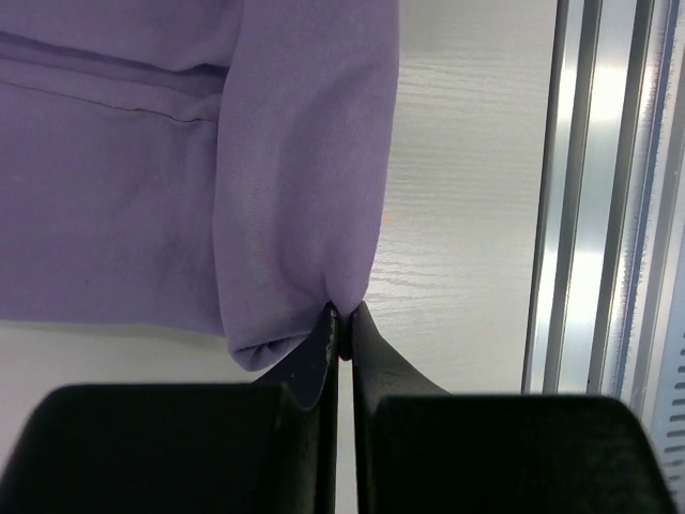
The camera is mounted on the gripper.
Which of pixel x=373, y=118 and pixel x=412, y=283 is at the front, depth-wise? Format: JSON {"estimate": "pixel x=373, y=118"}
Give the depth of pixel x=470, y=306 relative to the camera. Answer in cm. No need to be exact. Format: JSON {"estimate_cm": 22}
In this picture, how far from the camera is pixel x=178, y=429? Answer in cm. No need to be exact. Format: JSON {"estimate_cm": 3}
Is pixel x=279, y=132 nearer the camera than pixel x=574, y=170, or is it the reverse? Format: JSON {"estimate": "pixel x=279, y=132"}
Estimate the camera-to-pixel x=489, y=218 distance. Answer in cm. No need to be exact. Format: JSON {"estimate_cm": 21}
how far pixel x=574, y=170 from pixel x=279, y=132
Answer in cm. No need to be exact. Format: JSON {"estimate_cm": 16}
